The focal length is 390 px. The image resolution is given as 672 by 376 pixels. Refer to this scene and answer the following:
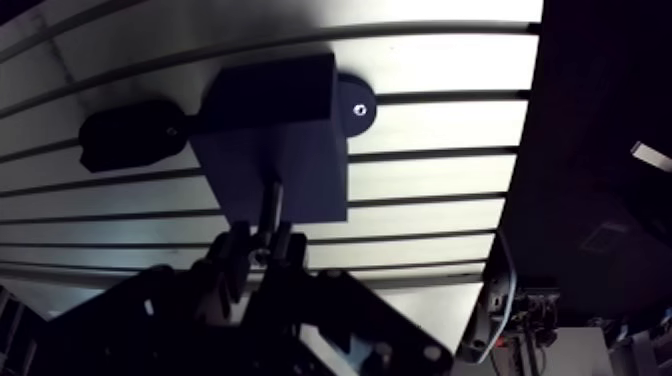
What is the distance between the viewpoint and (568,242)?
191.7cm

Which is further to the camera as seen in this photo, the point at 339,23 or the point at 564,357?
the point at 564,357

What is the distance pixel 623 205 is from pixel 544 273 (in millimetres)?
703

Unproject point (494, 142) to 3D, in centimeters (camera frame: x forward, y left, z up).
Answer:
(26.4, -12.0, 4.1)

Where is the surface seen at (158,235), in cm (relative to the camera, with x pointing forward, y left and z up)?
(36.9, 18.0, -3.9)

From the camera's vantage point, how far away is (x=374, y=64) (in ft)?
0.742

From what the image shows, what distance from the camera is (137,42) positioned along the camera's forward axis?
0.702ft

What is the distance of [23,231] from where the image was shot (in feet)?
1.276

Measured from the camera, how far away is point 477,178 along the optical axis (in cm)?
29.2

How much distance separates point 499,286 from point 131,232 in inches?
16.18

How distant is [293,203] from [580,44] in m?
1.351

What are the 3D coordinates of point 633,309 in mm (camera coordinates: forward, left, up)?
(2647, -2818, -1038)

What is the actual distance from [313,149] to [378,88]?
7.9 cm

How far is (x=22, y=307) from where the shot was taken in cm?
321.8

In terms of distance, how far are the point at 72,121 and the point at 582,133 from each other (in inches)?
66.82

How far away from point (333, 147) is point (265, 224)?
50 mm

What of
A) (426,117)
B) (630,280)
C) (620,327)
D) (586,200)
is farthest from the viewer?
(620,327)

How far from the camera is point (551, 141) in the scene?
4.603 ft

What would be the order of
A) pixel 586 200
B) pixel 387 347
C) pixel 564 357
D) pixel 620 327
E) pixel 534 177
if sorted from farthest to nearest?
pixel 620 327
pixel 564 357
pixel 586 200
pixel 534 177
pixel 387 347

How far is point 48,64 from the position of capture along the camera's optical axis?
219mm

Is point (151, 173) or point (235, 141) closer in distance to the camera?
point (235, 141)

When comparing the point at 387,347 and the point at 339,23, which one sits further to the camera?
the point at 339,23

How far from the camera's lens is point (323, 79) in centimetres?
20.1
